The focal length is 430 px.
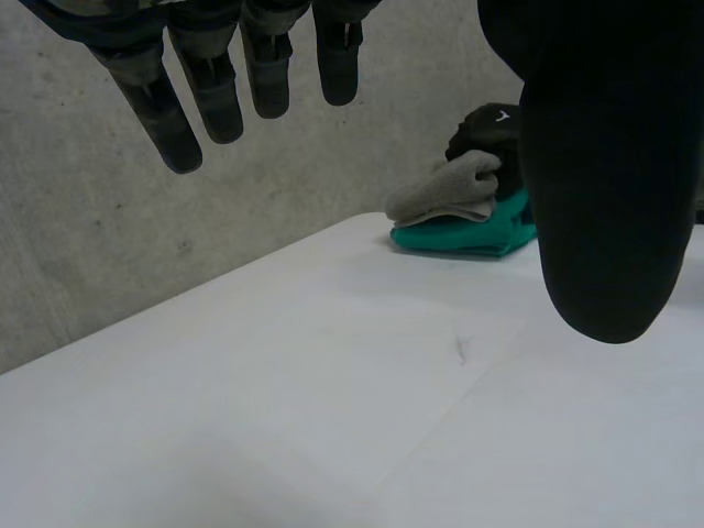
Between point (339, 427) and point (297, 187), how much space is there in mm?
623

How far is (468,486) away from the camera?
27.5cm

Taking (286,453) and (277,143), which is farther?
(277,143)

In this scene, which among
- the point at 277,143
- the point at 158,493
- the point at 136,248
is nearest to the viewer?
the point at 158,493

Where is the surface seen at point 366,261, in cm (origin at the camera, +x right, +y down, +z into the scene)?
(2.2, -1.0, 70.0)

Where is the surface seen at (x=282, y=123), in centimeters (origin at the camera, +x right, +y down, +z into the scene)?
(-13.8, -28.1, 84.2)

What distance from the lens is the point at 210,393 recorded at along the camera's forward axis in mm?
427

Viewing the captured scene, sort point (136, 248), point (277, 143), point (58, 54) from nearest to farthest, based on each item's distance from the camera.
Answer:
point (58, 54), point (136, 248), point (277, 143)

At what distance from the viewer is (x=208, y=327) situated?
57.8 cm

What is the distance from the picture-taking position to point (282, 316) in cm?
56.2

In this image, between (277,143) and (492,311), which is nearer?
(492,311)

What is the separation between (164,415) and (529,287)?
0.418 m

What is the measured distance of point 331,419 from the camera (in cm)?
35.9

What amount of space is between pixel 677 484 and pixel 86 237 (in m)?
0.709

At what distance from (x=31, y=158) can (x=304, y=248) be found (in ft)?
1.462

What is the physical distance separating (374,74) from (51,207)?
72.4 centimetres

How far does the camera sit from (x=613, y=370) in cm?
35.0

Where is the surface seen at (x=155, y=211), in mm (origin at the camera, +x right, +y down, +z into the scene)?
(-317, -90, 690)

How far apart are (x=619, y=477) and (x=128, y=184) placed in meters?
0.691

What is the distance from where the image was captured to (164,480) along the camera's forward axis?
32.9 cm

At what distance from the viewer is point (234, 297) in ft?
2.177

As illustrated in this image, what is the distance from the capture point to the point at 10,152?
0.551 meters

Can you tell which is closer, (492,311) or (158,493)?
(158,493)
